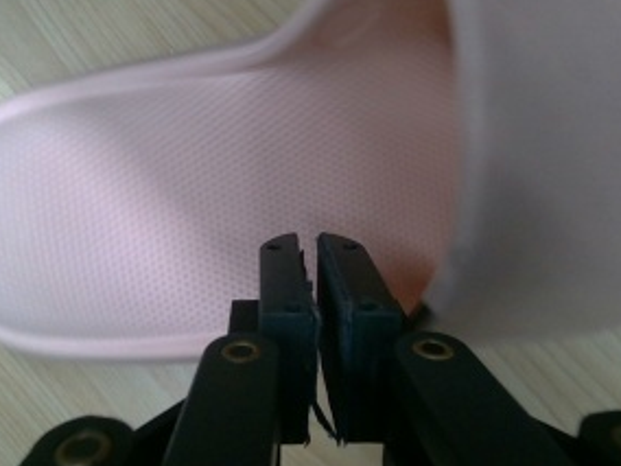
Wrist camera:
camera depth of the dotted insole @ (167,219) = 0.150m
